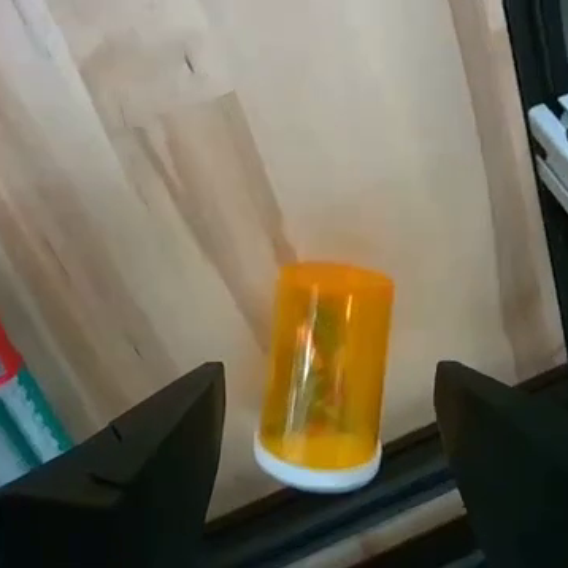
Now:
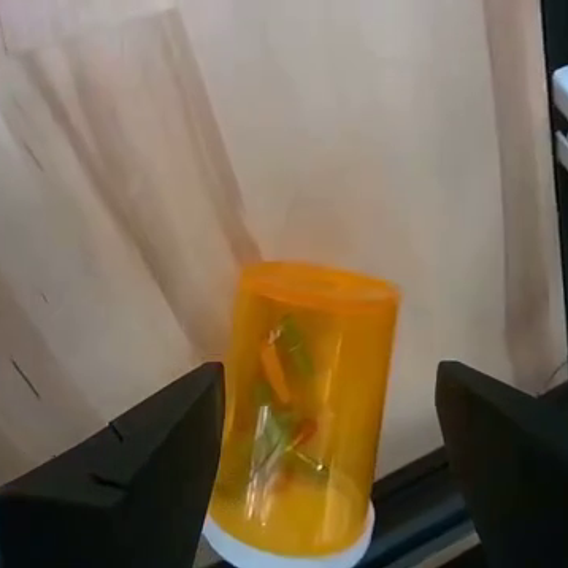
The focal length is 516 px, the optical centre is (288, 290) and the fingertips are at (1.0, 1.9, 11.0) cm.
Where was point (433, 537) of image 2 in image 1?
[434, 487]
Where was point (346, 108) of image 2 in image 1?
[362, 150]
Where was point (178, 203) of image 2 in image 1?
[237, 223]
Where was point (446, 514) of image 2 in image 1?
[440, 469]
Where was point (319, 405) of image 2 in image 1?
[340, 372]
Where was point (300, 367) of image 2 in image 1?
[328, 342]
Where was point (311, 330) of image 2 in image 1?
[334, 315]
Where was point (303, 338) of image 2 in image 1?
[330, 320]
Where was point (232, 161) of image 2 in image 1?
[275, 192]
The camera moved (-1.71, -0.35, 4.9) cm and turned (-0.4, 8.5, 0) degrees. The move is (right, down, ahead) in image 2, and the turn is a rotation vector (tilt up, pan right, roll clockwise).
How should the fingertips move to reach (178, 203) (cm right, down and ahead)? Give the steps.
Same point in image 1: (237, 223)
Lens distortion: small
With the camera's turn undone = (237, 223) rotated by (0.4, -8.5, 0) degrees = (158, 218)
Parallax in x = 158 − 178 = -20 px
Pixels from centre = 158 − 288 = -130 px
Depth = (focal length × move right − pixels from centre × move ahead) ÷ parallax = (516 × (-1.71) − (-130) × 4.9) ÷ (-20) = (-882.36 − (-637)) ÷ (-20) = -245.36 ÷ (-20) = 12.3 cm
Right of the camera = (x − centre x) × depth ÷ focal length = (178 − 288) × 12.3 ÷ 516 = -2.6 cm
Down from the camera = (y − centre y) × depth ÷ focal length = (203 − 290) × 12.3 ÷ 516 = -2.1 cm
From the fingertips = (right, down, depth) − fingertips = (-2.6, -2.1, 12.3) − (1.0, 1.9, 11.0) = (-3.6, -4.0, 1.3) cm
Is that point where the fingertips would close? no
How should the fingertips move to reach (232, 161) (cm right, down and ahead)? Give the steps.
Same point in image 1: (275, 192)
Lens distortion: small
With the camera's turn undone = (275, 192) rotated by (0.4, -8.5, 0) degrees = (197, 187)
Parallax in x = 197 − 232 = -35 px
Pixels from centre = 197 − 288 = -91 px
Depth = (focal length × move right − pixels from centre × move ahead) ÷ parallax = (516 × (-1.71) − (-91) × 4.9) ÷ (-35) = (-882.36 − (-445.9)) ÷ (-35) = -436.46 ÷ (-35) = 12.5 cm
Right of the camera = (x − centre x) × depth ÷ focal length = (232 − 288) × 12.5 ÷ 516 = -1.4 cm
Down from the camera = (y − centre y) × depth ÷ focal length = (161 − 290) × 12.5 ÷ 516 = -3.1 cm
From the fingertips = (right, down, depth) − fingertips = (-1.4, -3.1, 12.5) − (1.0, 1.9, 11.0) = (-2.4, -5.0, 1.5) cm
Is that point where the fingertips would close? no
